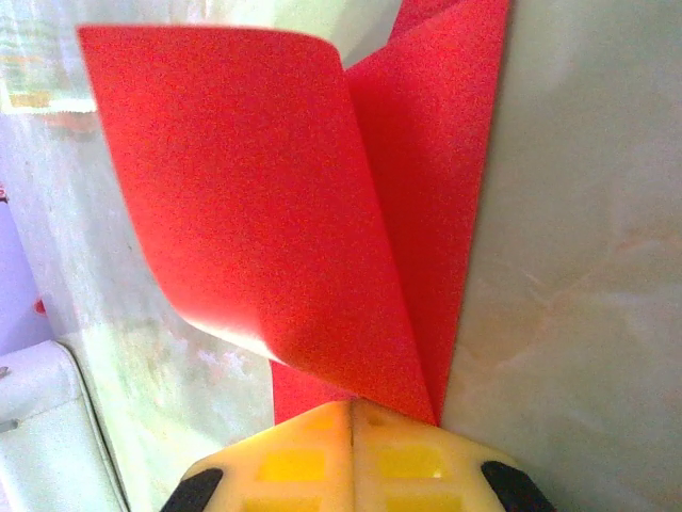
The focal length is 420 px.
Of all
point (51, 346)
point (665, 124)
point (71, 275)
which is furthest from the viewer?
point (51, 346)

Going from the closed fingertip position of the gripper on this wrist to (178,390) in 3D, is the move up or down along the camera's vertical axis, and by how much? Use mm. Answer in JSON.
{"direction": "down", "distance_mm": 27}

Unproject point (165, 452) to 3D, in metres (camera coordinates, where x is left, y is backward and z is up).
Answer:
(0.109, -0.251, -0.120)

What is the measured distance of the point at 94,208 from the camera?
220 millimetres

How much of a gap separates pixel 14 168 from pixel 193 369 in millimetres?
381

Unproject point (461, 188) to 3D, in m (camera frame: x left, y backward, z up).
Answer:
(-0.017, -0.060, 0.010)

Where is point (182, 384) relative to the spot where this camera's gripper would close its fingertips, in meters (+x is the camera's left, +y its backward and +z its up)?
(0.075, -0.094, -0.021)

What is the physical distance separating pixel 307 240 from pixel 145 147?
0.093 feet

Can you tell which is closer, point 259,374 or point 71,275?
point 259,374

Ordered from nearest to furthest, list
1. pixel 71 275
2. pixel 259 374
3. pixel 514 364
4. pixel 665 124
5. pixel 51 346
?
pixel 665 124 < pixel 514 364 < pixel 259 374 < pixel 71 275 < pixel 51 346

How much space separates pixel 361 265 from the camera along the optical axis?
0.231ft

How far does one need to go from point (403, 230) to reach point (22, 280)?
724 mm

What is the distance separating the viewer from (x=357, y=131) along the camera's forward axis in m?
0.067

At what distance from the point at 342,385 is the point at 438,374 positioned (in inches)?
0.72

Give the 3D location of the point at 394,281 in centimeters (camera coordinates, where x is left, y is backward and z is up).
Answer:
(-0.9, -7.2, -0.4)

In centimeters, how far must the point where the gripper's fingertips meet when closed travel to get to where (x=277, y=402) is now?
3.0

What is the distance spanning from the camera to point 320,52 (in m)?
0.062

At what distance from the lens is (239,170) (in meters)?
0.064

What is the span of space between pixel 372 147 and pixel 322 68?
0.048 ft

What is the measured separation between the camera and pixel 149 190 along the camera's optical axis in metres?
0.066

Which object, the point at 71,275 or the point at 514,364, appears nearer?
the point at 514,364

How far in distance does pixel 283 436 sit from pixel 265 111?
5.5 centimetres

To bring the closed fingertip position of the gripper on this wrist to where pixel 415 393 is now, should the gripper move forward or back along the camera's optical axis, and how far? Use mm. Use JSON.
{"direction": "back", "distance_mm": 17}

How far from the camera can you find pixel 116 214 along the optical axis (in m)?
0.194

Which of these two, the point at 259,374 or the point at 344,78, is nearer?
the point at 344,78

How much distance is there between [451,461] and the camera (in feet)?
0.213

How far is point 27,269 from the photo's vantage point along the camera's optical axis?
24.03 inches
